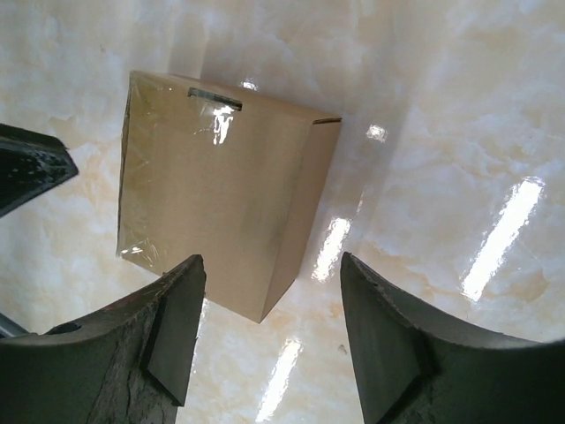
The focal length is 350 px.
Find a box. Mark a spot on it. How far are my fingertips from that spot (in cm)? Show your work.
Where the fingertips would meet: pixel (273, 262), depth ≈ 14.9 cm
Box: pixel (226, 163), depth ≈ 16.9 cm
Forward = object depth - fingertip depth = 16.9 - 14.9 = 2.0 cm
Right of the fingertips ≈ -2.4 cm
Down from the fingertips ≈ -4.5 cm
Straight-line distance = √(forward² + right² + down²) = √(2.0² + (-2.4)² + (-4.5)²) = 5.5 cm
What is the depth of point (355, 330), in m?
0.124
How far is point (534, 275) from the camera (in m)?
0.188
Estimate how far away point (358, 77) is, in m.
0.195
